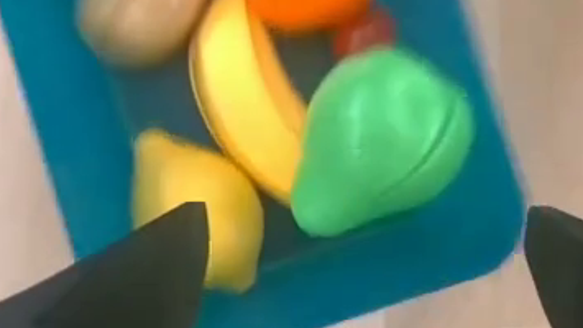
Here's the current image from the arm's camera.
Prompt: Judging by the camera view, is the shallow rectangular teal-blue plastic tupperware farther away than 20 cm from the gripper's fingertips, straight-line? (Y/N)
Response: N

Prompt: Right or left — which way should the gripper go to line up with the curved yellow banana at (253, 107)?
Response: Left

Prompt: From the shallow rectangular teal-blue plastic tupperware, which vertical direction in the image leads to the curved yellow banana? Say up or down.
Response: Up

